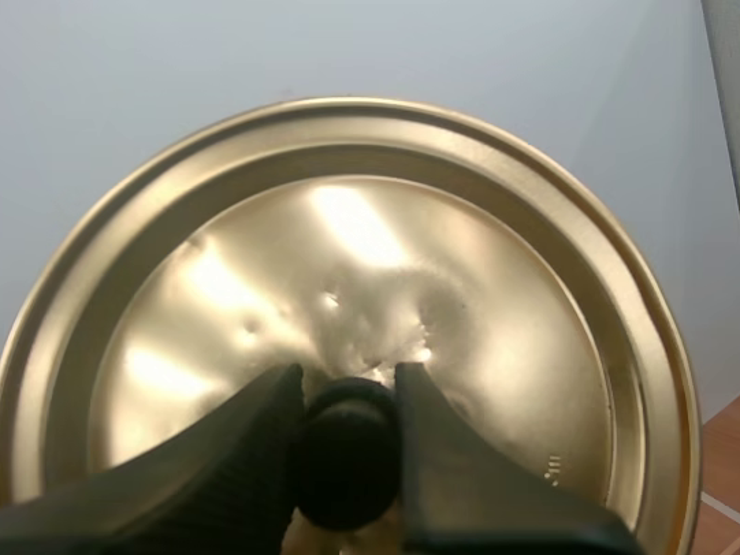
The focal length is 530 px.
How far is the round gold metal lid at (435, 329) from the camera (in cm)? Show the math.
True size ~ 16.2 cm
Edge pixels: (34, 289), (685, 355)
Size in the image = sqrt((685 - 34)**2 + (355 - 289)**2) = 654 px
Depth = focal length * true size / size in the image = 530 * 16.2 / 654 = 13.1 cm
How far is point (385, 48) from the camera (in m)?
0.482
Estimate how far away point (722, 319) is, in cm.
74.8
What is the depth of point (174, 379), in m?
0.137
